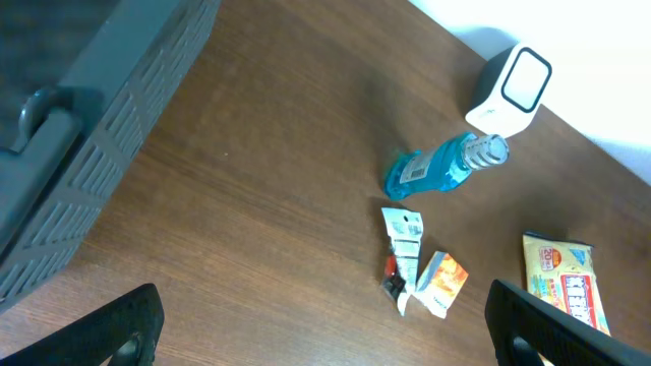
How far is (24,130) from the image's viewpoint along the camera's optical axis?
13.9 centimetres

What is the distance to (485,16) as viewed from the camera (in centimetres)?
52.1

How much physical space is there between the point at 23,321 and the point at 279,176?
28.4cm

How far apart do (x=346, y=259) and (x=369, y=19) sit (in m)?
0.36

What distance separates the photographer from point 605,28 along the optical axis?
1.543 feet

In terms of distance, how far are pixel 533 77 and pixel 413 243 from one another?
0.32 metres

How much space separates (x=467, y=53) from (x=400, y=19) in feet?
0.46

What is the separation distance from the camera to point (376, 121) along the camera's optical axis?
0.48 meters

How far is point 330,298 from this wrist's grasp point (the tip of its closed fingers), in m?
0.34

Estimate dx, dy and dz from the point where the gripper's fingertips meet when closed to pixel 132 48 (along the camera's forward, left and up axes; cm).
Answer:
(7.2, 9.8, 10.3)

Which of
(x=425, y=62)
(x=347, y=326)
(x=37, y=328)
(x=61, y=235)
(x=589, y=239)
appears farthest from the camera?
(x=589, y=239)

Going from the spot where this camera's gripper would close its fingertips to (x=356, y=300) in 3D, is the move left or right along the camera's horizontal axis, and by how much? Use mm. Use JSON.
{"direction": "right", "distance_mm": 40}

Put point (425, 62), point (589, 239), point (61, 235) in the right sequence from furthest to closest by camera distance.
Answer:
point (589, 239) → point (425, 62) → point (61, 235)

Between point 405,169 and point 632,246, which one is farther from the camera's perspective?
point 632,246

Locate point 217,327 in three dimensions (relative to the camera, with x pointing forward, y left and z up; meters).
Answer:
(0.365, 0.121, -0.161)

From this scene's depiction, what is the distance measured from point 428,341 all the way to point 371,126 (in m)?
0.32

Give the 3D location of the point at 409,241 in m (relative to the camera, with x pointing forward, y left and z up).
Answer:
(0.444, -0.111, -0.078)

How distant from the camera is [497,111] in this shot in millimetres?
507

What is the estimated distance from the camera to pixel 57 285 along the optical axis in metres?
0.32

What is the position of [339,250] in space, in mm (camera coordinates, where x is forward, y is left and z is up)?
(432, -17, -88)

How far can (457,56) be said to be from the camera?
0.56 metres

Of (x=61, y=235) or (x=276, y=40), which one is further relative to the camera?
(x=276, y=40)

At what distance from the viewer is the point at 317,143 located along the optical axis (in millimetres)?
442

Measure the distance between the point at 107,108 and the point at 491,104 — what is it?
50.1 cm

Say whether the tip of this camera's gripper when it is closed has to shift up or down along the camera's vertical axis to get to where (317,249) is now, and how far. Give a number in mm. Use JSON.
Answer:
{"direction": "down", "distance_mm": 51}

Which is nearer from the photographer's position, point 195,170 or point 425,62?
point 195,170

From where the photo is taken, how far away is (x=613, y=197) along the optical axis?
2.212ft
